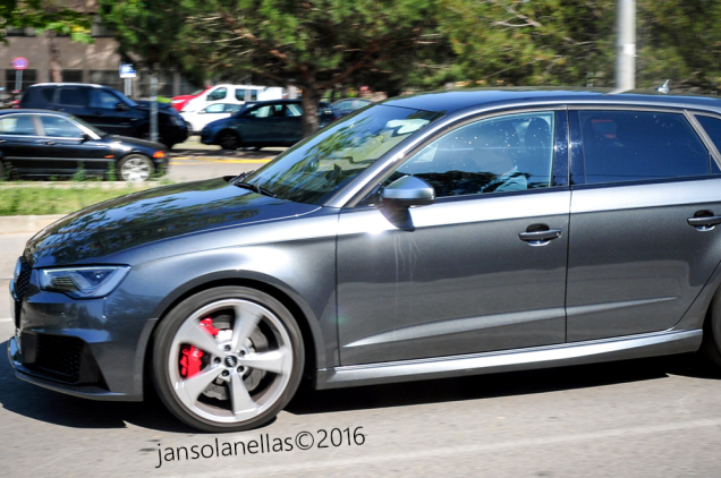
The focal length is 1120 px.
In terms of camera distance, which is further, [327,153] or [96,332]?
[327,153]

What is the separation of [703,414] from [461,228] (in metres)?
1.63

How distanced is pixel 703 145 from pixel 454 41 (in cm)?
1827

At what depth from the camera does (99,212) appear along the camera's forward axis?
6153 mm

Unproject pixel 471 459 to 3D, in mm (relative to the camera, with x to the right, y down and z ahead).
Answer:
(509, 1014, 5121)

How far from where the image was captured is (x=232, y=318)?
17.8ft

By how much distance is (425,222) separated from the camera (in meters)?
5.61

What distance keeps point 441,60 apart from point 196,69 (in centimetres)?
702

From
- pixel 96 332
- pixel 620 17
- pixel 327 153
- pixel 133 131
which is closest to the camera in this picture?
pixel 96 332

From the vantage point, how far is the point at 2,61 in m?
65.9

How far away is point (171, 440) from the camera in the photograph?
17.8ft

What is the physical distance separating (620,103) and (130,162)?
15.6m

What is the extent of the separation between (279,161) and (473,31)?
694 inches

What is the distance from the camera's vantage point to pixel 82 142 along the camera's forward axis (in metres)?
20.7

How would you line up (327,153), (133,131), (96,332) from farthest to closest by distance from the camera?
(133,131) → (327,153) → (96,332)

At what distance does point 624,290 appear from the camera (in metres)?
6.01

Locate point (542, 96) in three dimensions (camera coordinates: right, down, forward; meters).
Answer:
(1.01, -0.79, 6.19)

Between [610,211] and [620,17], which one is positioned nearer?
[610,211]

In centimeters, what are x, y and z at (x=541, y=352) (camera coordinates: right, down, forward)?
(95, 60, 589)

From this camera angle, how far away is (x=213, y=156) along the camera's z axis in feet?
101

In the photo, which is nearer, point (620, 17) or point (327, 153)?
point (327, 153)

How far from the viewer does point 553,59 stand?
23133 millimetres

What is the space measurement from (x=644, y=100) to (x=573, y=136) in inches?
24.6
